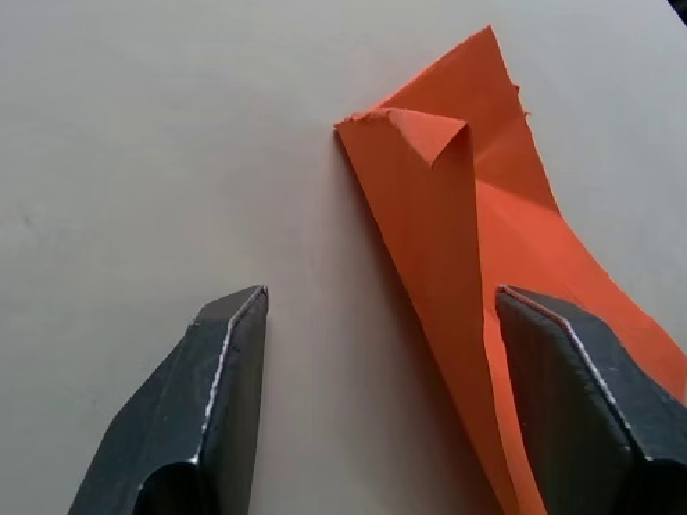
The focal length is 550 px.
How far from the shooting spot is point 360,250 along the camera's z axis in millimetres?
128

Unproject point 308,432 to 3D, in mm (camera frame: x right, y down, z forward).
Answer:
(-6, 32, 99)

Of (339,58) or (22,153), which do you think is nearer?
(22,153)

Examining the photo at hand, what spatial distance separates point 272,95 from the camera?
133mm

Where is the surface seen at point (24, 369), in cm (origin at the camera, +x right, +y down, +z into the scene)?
(-4.8, 1.7, 8.0)

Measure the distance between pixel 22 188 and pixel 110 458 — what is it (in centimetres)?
5.3

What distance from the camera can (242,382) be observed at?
74 mm

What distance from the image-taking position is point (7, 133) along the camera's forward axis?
0.093 meters

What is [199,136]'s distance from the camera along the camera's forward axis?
115mm

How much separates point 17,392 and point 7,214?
0.029m

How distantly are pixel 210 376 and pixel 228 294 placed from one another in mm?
33

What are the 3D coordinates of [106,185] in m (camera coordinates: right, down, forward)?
(-0.043, -0.013, 0.099)

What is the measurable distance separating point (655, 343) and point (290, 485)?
13.4 cm

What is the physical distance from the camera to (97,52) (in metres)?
0.110

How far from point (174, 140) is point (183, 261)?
2.7 cm

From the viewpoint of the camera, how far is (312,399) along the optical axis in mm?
102

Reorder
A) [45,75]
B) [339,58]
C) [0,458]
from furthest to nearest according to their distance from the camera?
[339,58] → [45,75] → [0,458]

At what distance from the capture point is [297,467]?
0.094 metres

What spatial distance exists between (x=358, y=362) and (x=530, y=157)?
0.086 m

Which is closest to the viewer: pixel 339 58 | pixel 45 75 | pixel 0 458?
pixel 0 458

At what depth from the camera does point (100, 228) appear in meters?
0.095

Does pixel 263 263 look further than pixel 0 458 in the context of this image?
Yes

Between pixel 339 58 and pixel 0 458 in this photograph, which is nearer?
pixel 0 458
